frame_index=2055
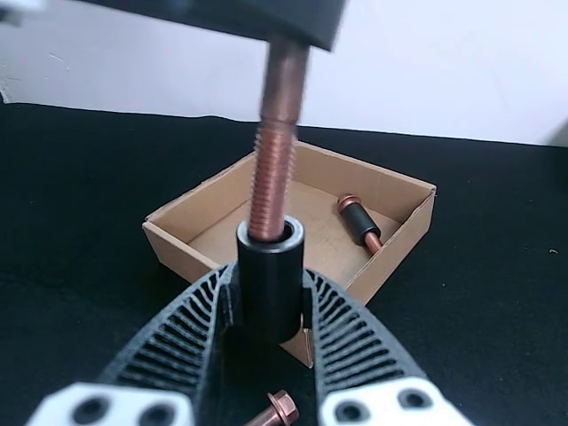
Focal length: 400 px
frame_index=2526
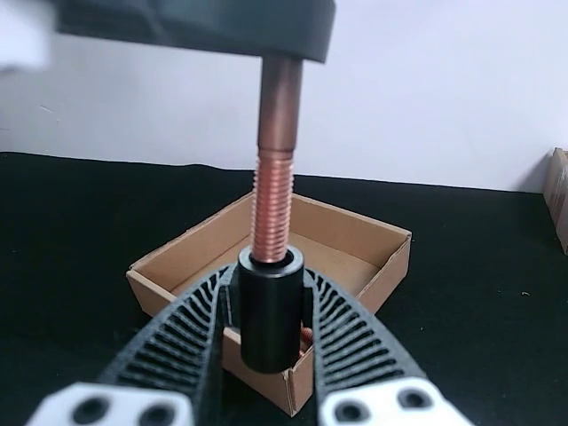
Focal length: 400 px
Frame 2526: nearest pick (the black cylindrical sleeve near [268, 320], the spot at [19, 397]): the black cylindrical sleeve near [268, 320]
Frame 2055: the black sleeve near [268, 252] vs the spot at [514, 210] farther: the spot at [514, 210]
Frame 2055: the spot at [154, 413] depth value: 7 cm
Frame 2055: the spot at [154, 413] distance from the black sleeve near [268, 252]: 5 cm
